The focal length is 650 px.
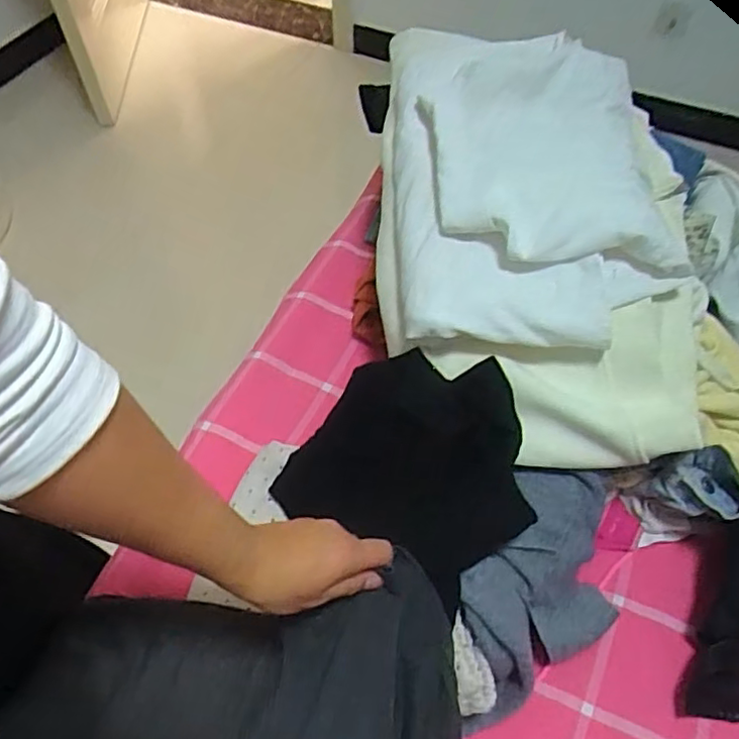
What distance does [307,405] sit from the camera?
0.77 meters

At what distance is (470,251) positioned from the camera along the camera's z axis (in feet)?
2.02

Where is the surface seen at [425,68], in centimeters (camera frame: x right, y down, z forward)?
(6.2, -33.5, 71.9)

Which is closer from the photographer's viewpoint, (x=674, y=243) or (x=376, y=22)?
(x=674, y=243)

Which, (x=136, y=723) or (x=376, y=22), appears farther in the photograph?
(x=376, y=22)

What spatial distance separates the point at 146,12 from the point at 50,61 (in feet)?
1.87

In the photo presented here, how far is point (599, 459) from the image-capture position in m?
0.59

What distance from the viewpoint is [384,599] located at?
52.0cm

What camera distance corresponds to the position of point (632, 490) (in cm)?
64.6

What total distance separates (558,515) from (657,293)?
22.5 cm

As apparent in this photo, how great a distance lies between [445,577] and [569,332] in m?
0.25

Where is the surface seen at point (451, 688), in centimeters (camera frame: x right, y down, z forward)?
(6.4, 24.7, 50.2)

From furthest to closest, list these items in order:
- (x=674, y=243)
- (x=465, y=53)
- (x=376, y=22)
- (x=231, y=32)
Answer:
(x=231, y=32) → (x=376, y=22) → (x=465, y=53) → (x=674, y=243)

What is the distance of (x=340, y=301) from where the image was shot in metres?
0.83

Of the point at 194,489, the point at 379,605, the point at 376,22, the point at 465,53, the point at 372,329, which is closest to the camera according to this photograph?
the point at 194,489

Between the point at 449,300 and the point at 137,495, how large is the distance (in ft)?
1.12

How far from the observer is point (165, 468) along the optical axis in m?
0.38

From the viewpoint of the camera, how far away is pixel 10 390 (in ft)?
0.92

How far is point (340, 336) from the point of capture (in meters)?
0.80

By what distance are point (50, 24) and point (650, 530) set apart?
1767mm

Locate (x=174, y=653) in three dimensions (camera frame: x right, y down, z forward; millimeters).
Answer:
(-173, 252, 574)

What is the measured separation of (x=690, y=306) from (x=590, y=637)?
0.33m

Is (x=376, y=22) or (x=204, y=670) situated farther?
(x=376, y=22)
